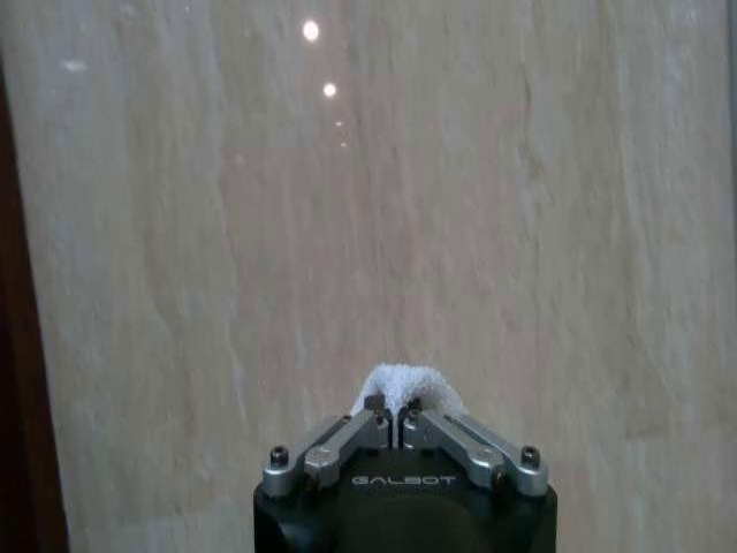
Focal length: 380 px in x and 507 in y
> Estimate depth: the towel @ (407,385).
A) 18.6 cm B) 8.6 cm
A
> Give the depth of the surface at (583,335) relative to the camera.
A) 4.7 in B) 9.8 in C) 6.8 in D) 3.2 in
B
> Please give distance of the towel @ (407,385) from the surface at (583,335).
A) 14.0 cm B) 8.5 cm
A
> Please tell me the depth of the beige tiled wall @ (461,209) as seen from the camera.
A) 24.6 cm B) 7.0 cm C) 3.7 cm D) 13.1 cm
A
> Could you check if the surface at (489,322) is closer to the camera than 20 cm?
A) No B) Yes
A
